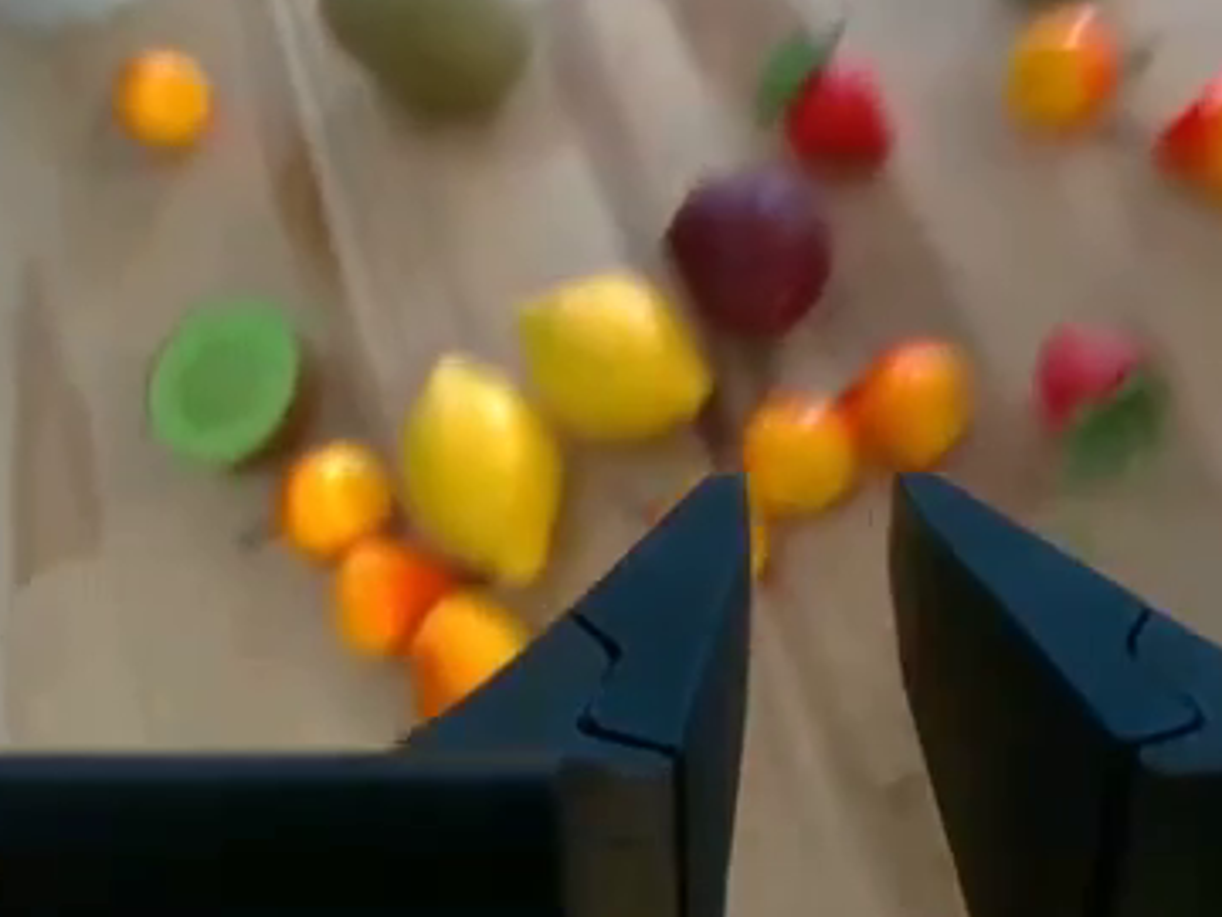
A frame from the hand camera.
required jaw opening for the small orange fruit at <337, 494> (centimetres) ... 3.1
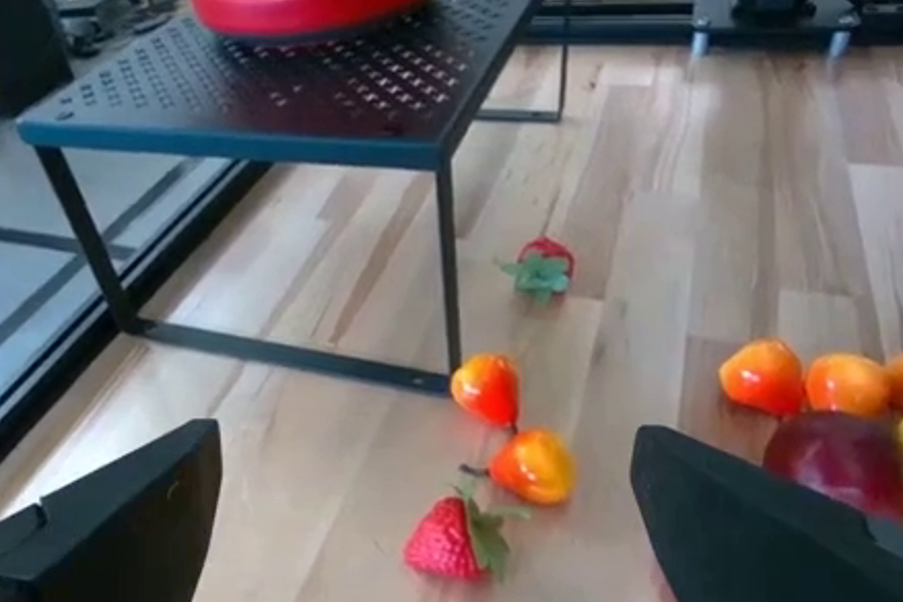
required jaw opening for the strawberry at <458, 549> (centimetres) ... 3.5
